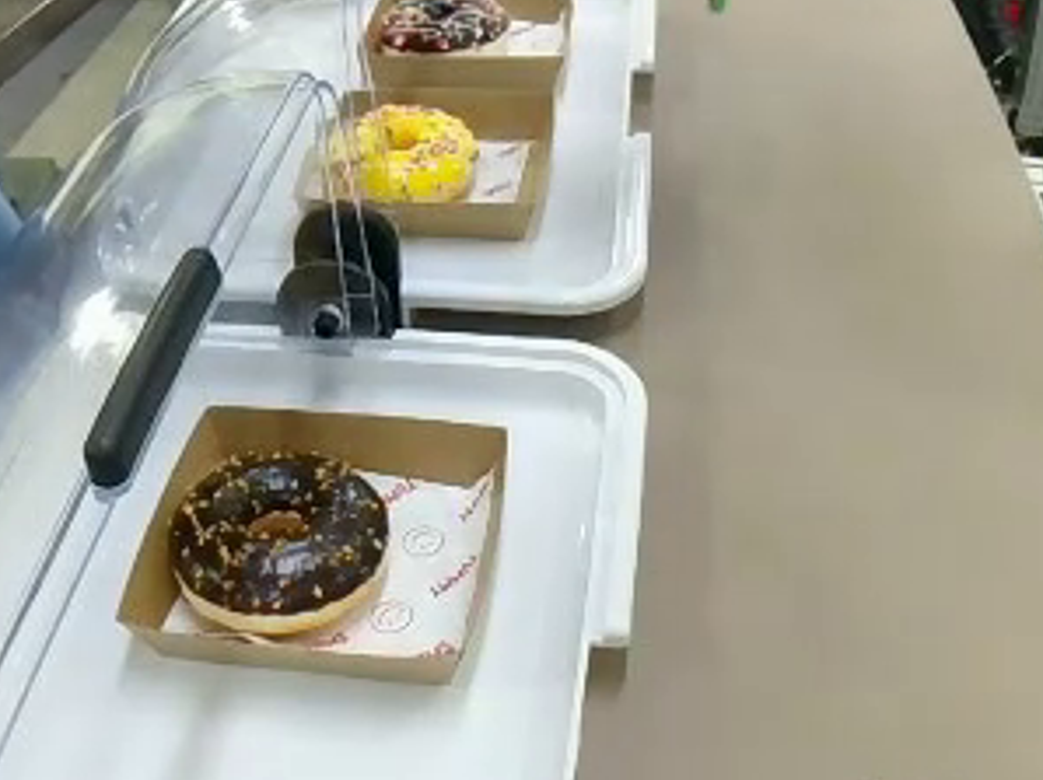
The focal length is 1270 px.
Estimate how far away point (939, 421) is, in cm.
64.2
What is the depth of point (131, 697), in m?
0.497
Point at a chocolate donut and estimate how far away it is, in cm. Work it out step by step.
Position in the image: (281, 529)
Edge pixels: (169, 543), (386, 543)
Size in pixels = 386 - 169 = 217 px
Actual size ≈ 9.6 cm
Distance = focal length * actual size / size in pixels = 1270 * 9.6 / 217 = 56.2 cm
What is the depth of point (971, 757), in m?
0.493
